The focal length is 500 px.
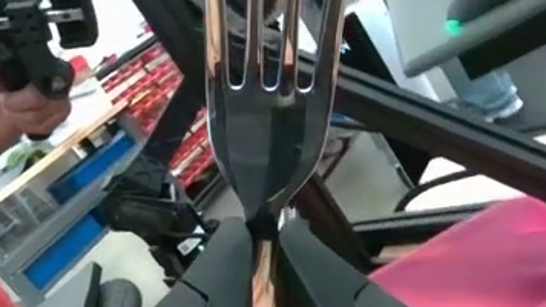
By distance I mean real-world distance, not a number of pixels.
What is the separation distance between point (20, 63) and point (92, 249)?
102.33 inches

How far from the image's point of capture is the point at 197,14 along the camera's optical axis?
0.32m

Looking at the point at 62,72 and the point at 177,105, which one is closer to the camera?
the point at 62,72

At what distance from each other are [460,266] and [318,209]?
0.11m

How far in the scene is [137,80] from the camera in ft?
11.28

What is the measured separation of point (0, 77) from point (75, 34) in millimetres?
93

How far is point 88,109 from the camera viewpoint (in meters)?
3.15

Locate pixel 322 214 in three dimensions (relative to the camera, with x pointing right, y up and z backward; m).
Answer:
(0.036, -0.046, -0.384)

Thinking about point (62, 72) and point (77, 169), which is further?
point (77, 169)

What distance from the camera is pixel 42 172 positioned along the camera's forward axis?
2.93 metres

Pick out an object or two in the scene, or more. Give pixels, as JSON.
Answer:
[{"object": "orange-handled fork", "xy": [264, 60]}]

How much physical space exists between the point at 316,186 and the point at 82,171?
115.33 inches

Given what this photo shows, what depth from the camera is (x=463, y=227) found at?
0.30 meters

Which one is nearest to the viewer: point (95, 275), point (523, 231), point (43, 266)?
point (523, 231)

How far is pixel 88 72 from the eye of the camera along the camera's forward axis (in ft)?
10.70

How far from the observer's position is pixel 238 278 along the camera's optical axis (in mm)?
76

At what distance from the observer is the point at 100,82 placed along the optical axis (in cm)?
328.3

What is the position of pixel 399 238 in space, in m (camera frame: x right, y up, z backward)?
(0.098, -0.068, -0.409)
